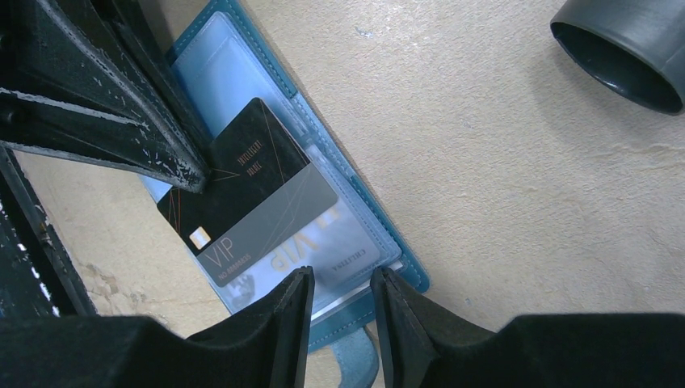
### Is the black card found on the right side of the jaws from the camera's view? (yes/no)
No

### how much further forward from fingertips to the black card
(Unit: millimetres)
31 millimeters

